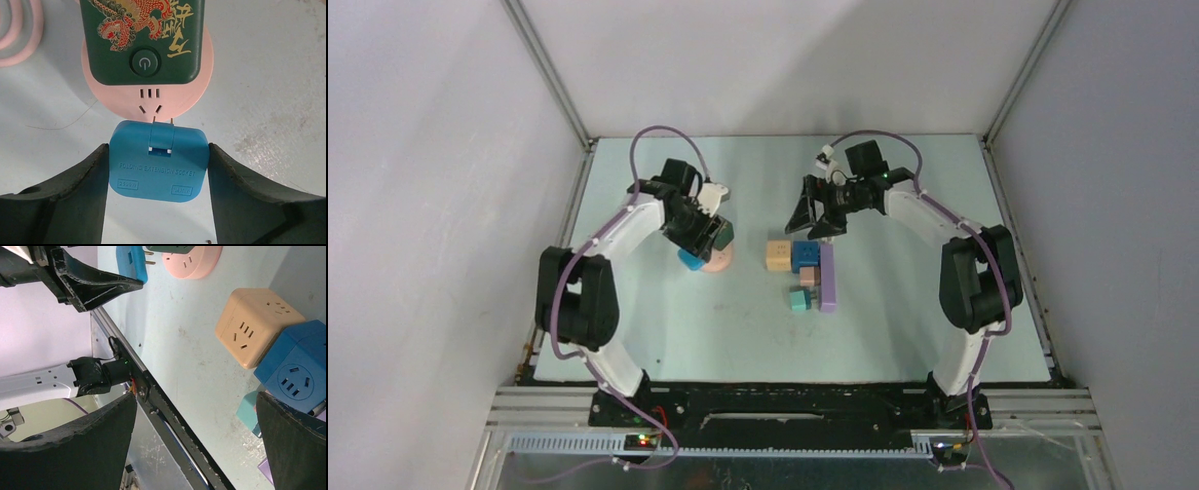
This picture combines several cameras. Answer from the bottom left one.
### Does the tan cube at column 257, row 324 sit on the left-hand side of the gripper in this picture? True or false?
false

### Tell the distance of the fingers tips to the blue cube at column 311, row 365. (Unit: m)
Looks like 0.093 meters.

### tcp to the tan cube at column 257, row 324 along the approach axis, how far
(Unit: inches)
The tan cube at column 257, row 324: 2.7 inches.

